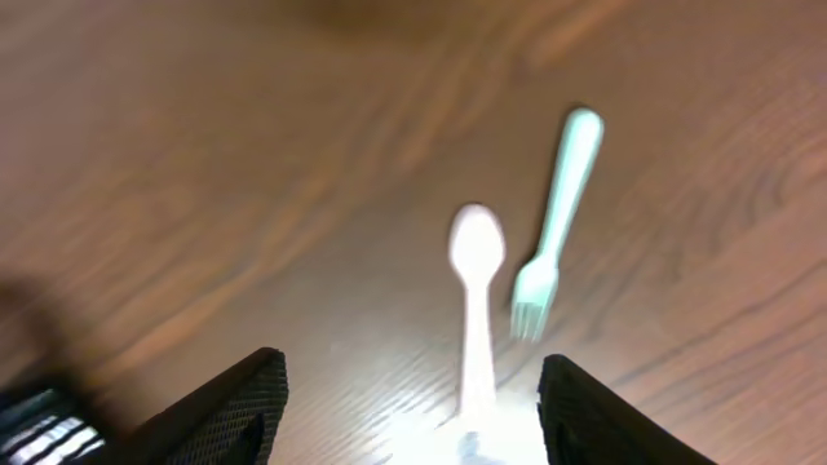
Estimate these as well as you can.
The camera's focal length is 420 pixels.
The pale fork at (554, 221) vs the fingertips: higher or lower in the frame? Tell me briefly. The pale fork at (554, 221) is higher in the frame.
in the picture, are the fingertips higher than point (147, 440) Yes.
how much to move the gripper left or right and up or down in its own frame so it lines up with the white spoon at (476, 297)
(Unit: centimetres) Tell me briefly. Shift 4.6 centimetres to the right and 9.5 centimetres down.
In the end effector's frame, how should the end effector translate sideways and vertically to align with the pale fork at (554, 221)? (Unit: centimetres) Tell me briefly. Shift 9.8 centimetres to the right and 4.2 centimetres down.
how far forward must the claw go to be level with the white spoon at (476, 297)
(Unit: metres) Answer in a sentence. The axial distance from the jaws to the white spoon at (476, 297) is 0.178 metres.
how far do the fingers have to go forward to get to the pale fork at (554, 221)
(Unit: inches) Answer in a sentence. The approach-axis offset between the TCP and the pale fork at (554, 221) is 7.6 inches.
